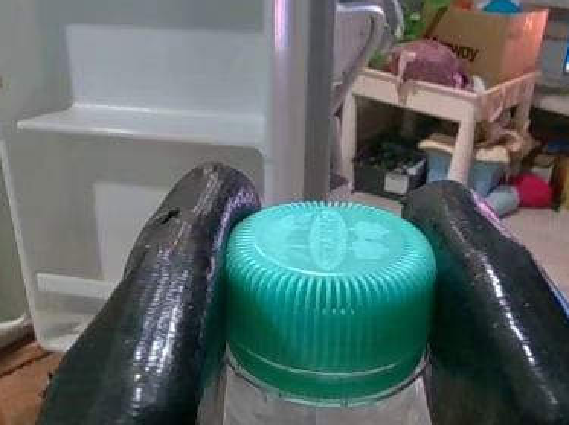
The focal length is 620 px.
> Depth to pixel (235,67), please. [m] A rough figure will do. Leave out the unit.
0.71
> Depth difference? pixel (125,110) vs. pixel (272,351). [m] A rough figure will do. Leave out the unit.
0.68
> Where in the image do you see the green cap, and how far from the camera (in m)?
(325,302), 0.07 m
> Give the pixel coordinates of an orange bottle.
orange bottle not found
